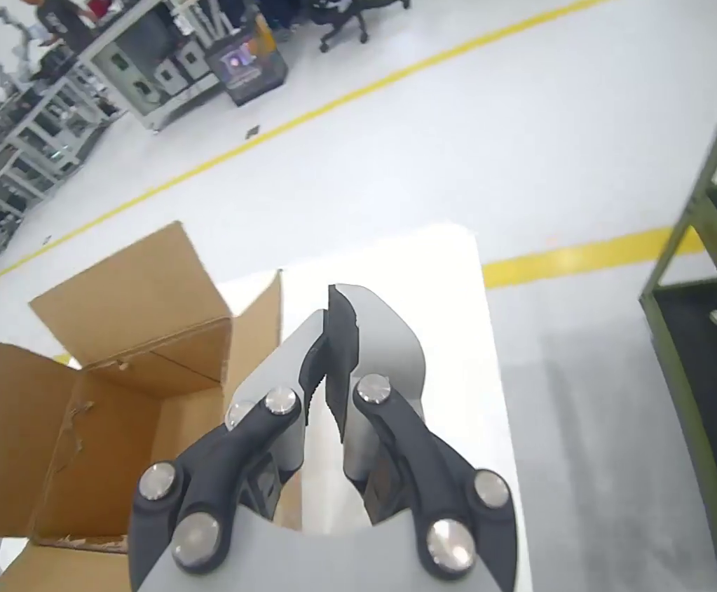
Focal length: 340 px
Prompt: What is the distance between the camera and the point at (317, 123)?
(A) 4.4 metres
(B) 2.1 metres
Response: (B) 2.1 metres

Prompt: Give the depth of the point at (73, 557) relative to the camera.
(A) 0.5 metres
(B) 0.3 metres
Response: (B) 0.3 metres

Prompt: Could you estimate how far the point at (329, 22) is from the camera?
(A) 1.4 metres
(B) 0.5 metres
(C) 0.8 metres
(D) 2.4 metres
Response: (D) 2.4 metres

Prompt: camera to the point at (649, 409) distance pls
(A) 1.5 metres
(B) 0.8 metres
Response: (B) 0.8 metres

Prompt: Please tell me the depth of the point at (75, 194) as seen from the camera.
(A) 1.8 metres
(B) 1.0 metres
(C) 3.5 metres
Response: (C) 3.5 metres

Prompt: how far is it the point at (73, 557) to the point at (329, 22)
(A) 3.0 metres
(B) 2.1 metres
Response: (A) 3.0 metres

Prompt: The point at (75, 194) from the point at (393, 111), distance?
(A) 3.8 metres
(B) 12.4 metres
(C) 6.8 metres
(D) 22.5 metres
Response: (A) 3.8 metres

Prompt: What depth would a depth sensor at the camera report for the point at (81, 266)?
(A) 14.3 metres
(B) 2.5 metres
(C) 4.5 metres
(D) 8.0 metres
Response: (B) 2.5 metres

